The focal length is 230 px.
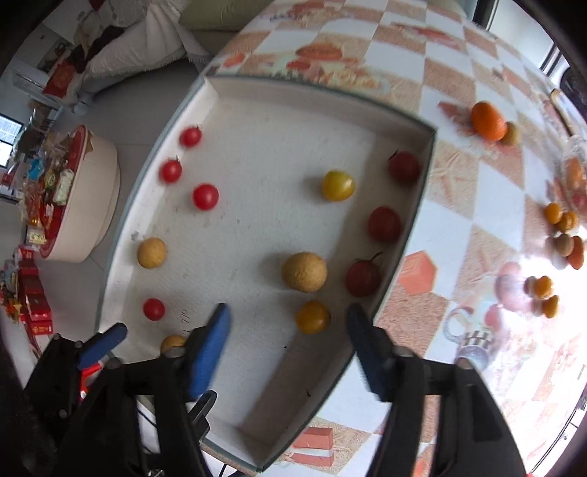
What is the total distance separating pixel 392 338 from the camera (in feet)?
0.47

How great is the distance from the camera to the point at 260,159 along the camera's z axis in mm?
172

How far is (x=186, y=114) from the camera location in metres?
0.17

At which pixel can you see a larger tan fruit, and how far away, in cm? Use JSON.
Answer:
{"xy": [304, 271], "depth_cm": 13.2}

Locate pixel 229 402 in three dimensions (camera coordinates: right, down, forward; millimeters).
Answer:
(-50, 130, 156)

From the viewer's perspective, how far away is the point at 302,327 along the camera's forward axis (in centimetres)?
14.3

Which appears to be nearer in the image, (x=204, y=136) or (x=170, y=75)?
(x=204, y=136)

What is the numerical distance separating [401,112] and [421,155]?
35mm

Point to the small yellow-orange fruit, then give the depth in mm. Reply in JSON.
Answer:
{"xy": [313, 316], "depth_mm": 141}

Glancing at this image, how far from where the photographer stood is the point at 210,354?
0.268 ft

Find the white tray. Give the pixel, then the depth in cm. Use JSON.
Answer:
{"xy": [319, 97], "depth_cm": 14.7}

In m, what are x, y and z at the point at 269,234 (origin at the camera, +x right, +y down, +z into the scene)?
(-0.013, -0.011, 0.163)

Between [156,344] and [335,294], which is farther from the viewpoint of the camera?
[156,344]

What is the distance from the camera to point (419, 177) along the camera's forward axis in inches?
5.03

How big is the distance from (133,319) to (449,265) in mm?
291

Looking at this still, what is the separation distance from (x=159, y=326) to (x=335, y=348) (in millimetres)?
155

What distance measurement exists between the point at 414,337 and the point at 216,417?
0.18 metres

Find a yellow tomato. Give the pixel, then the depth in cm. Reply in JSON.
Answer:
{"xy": [338, 185], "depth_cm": 13.9}

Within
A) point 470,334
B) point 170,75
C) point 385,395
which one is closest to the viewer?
point 385,395

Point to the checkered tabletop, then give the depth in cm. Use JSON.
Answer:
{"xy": [473, 205], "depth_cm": 13.5}

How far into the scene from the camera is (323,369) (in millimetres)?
146

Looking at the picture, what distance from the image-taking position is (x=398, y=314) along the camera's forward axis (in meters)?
0.14
